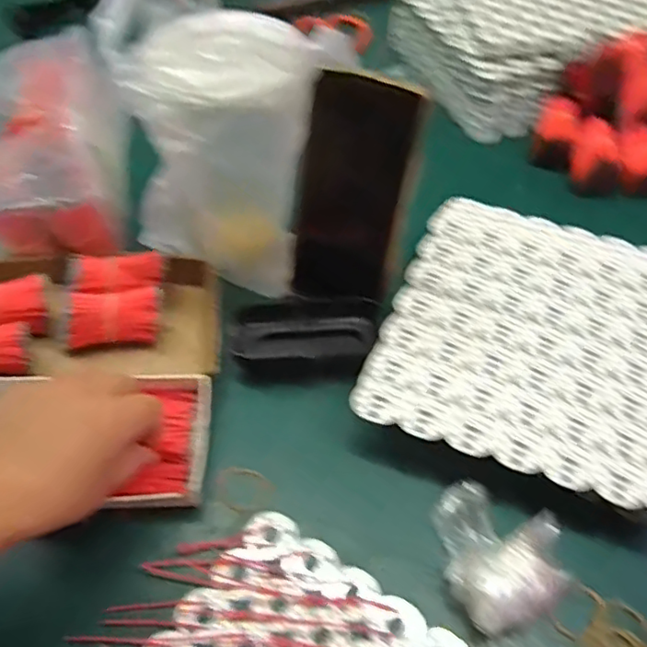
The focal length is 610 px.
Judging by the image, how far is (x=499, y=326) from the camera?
17.21 inches

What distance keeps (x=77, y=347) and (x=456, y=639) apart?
325 millimetres

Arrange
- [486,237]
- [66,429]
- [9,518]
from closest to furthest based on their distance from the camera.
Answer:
[9,518]
[66,429]
[486,237]

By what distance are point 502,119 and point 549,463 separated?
395 millimetres

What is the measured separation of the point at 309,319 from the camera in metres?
0.484

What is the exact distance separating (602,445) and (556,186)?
0.309 meters

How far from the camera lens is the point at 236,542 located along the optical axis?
1.194 feet

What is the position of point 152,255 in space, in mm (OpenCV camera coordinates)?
(-132, -50, 488)

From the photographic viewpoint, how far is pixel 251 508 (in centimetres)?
38.5

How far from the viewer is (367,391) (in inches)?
15.72

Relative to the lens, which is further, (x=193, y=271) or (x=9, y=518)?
(x=193, y=271)

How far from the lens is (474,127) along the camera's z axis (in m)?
0.645

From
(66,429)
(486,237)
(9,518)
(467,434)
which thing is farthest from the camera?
(486,237)

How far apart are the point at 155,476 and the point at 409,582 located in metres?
0.172

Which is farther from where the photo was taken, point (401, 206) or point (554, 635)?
point (401, 206)

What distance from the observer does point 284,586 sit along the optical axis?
34.5cm

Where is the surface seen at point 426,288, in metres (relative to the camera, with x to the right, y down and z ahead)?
(0.076, -0.023, 0.460)

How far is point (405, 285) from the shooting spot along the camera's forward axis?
46.4cm

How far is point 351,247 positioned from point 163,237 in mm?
190

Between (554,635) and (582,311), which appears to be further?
(582,311)

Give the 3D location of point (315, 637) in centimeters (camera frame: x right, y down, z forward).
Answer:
(-0.5, 17.9, 32.6)

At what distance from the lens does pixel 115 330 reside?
44.8 centimetres

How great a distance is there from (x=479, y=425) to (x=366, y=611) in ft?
0.444
